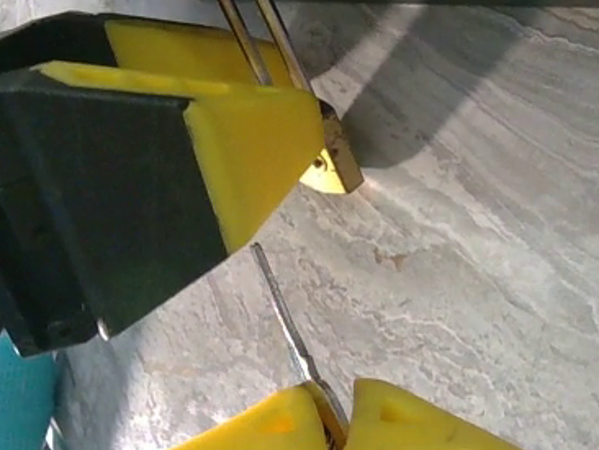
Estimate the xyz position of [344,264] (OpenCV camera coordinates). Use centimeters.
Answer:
(1.4, 1.1, 19.2)

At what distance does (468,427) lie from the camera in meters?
0.08

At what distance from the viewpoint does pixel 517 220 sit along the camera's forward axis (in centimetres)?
15.0

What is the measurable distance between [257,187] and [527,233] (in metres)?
0.06

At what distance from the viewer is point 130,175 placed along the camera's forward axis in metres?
0.13

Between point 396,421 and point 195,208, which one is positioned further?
point 195,208

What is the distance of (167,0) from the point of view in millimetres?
292

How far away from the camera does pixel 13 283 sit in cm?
14.3

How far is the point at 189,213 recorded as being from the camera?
136 millimetres

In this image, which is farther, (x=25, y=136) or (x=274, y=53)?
(x=274, y=53)

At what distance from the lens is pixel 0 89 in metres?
0.12

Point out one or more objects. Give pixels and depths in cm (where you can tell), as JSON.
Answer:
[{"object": "padlock", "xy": [336, 164], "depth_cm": 17.8}, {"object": "key", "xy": [287, 321]}]

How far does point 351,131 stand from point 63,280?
9.3 centimetres

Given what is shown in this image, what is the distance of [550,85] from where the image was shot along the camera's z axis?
14.6cm

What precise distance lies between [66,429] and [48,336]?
20.3 cm

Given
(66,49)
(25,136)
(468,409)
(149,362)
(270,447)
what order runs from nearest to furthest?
(270,447) → (25,136) → (468,409) → (66,49) → (149,362)

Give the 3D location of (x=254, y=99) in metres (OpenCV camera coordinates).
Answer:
(-0.010, -0.028, 0.139)
